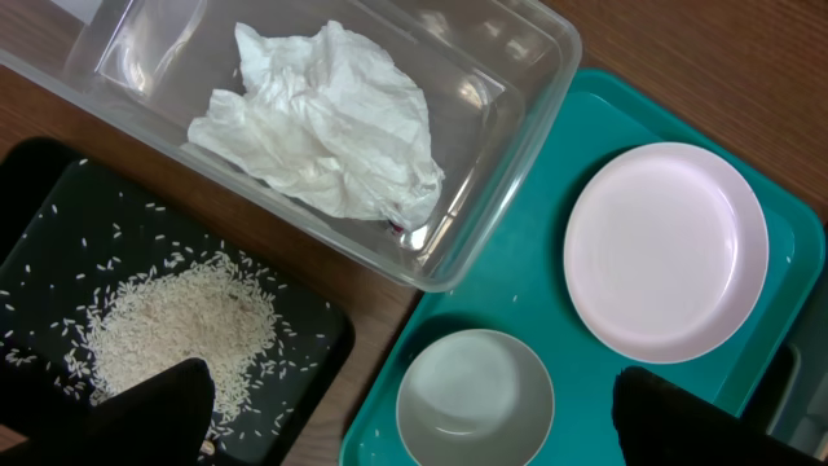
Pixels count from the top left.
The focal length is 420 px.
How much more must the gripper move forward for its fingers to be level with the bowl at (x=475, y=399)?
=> 18.8 centimetres
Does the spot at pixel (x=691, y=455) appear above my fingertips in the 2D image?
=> no
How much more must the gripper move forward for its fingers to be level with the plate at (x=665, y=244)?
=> 26.2 centimetres
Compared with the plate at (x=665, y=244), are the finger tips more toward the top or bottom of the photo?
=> bottom
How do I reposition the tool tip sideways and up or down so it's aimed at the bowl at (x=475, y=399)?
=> right by 5.2 centimetres, then down by 21.1 centimetres
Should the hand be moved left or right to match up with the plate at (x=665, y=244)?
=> right
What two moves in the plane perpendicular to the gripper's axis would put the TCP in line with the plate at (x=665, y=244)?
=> right by 22.4 centimetres, then down by 10.0 centimetres
